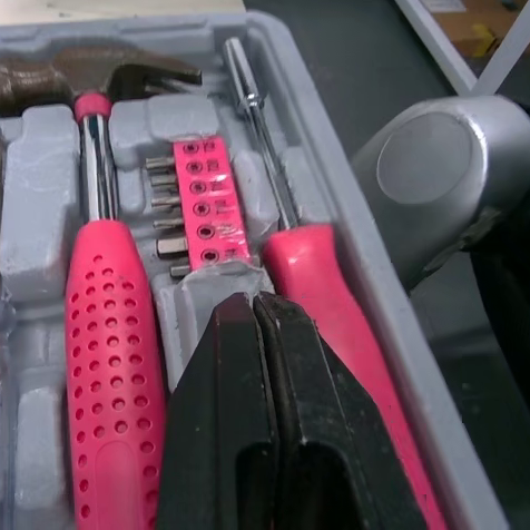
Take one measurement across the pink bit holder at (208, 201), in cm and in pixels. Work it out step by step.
Real size ≈ 1.6 cm
Edges: (182, 206), (237, 197)
Size in the image = √((237 - 182)² + (206 - 197)²) = 56 px
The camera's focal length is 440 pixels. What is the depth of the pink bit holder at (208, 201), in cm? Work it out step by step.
Distance from the camera = focal length × real size / size in the image = 440 × 1.6 / 56 = 12.6 cm
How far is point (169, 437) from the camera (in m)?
0.06
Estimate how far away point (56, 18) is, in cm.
19.1
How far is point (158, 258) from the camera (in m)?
0.12
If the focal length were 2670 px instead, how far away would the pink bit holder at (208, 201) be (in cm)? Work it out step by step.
Distance from the camera = focal length × real size / size in the image = 2670 × 1.6 / 56 = 76.3 cm
